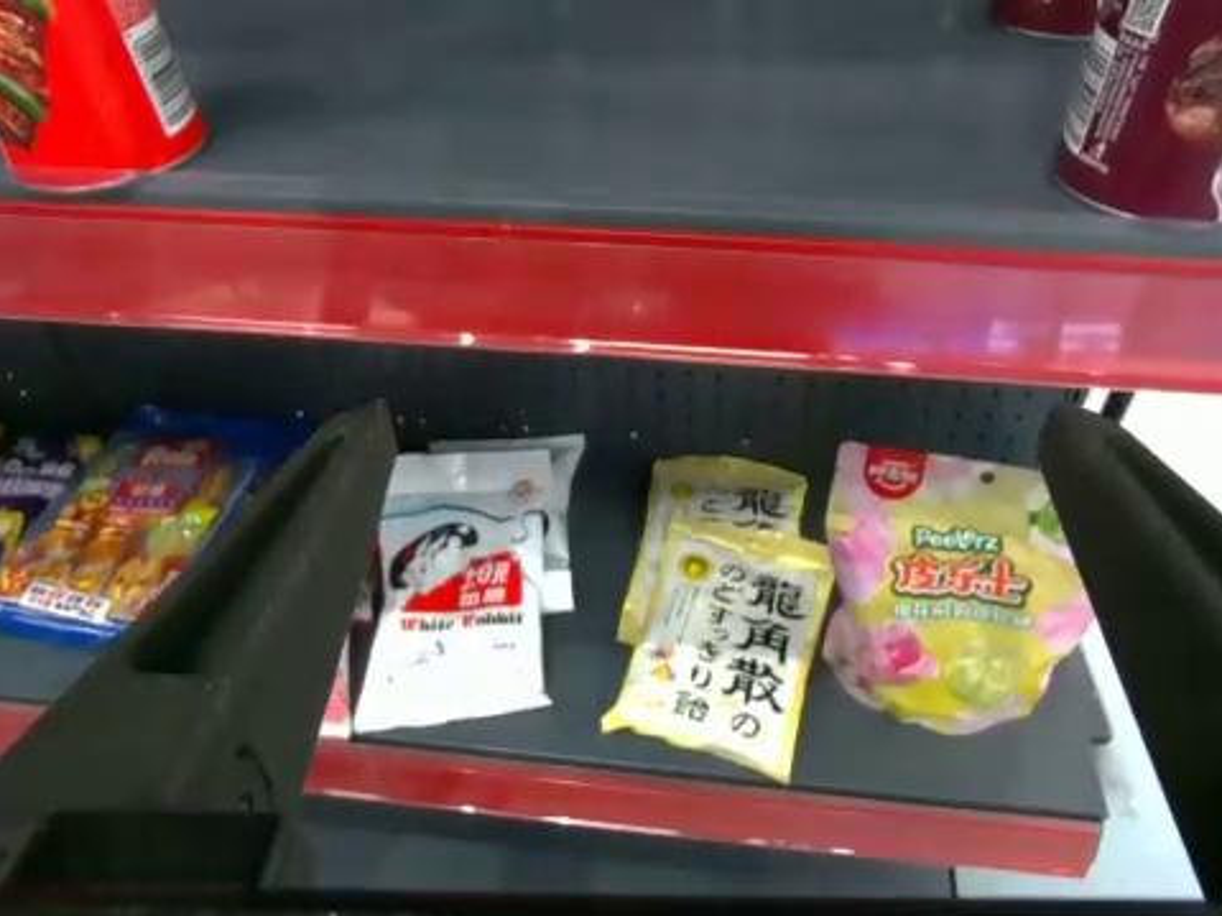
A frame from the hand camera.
<question>Find the depth of the yellow bag located at (720, 662). Reply in plain English.</question>
<answer>The camera is separated from the yellow bag located at (720, 662) by 611 millimeters.</answer>
<question>how wide the yellow bag located at (720, 662) is? Reply in plain English.</question>
<answer>To fit around the yellow bag located at (720, 662), the fingers should spread 121 millimeters.</answer>
<question>i need the depth for the red can located at (65, 67)
Reply in plain English.</question>
<answer>Relative to the camera, the red can located at (65, 67) sits at a depth of 252 millimeters.</answer>
